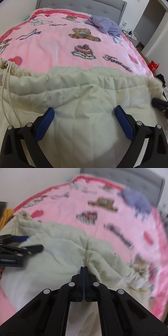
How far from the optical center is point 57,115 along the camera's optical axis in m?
0.104

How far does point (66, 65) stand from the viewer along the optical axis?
0.245 metres

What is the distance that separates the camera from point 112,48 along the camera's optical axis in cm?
39.5

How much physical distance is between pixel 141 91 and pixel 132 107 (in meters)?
0.041

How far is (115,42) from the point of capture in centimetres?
47.4

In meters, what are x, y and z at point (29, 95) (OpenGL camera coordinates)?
(-0.082, -0.016, -0.097)

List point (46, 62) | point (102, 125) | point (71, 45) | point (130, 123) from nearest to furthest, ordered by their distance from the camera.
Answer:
point (130, 123) < point (102, 125) < point (46, 62) < point (71, 45)

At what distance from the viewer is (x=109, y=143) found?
3.04 inches

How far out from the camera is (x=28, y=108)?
0.331ft

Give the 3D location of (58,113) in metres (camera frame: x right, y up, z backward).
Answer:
(-0.037, -0.042, -0.105)

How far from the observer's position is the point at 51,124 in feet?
0.314

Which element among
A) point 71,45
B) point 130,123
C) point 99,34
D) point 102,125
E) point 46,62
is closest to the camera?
point 130,123

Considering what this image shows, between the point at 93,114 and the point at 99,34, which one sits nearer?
the point at 93,114

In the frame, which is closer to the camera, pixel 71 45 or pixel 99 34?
pixel 71 45

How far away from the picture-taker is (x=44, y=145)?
0.077 m

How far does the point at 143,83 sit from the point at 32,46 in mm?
396

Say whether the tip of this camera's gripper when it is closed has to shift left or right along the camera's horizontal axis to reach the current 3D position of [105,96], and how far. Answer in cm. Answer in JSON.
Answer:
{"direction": "right", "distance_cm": 3.0}

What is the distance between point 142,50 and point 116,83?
271.4 centimetres

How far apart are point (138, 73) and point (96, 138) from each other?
384 millimetres

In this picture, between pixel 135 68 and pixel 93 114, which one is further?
pixel 135 68

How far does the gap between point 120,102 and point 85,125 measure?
70mm

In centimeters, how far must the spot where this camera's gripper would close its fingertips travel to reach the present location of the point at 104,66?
20.2

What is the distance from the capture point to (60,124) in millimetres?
95

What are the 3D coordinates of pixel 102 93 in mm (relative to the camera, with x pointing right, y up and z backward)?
(27, -14, -118)

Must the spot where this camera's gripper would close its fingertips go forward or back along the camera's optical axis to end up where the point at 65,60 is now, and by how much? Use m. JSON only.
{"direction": "forward", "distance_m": 0.127}

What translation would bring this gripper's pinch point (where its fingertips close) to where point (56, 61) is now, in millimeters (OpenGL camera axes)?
(-92, 113, -114)

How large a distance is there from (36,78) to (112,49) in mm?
409
